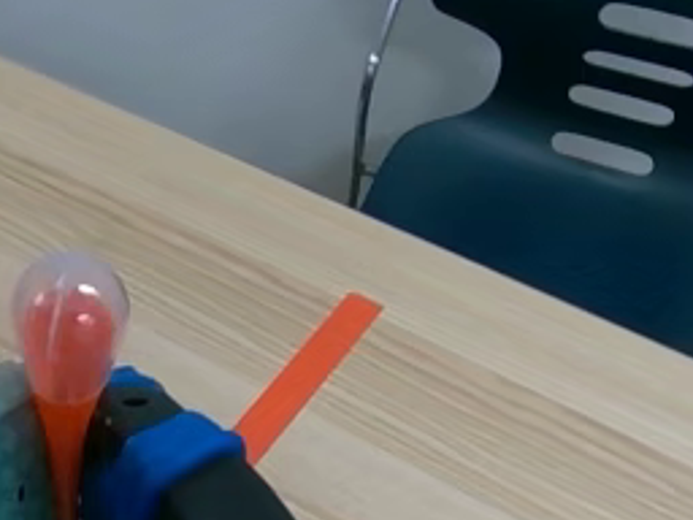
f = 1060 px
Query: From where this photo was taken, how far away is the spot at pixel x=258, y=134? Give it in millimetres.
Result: It's about 1315mm away.
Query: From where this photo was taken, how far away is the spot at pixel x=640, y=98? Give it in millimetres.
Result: It's about 1178mm away.
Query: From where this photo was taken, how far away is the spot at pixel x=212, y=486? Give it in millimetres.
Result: It's about 94mm away.
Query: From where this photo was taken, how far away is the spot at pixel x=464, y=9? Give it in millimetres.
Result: It's about 1138mm away.
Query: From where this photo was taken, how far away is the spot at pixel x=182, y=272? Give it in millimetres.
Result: It's about 556mm away.
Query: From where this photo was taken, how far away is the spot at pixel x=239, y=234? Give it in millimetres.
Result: It's about 587mm away.
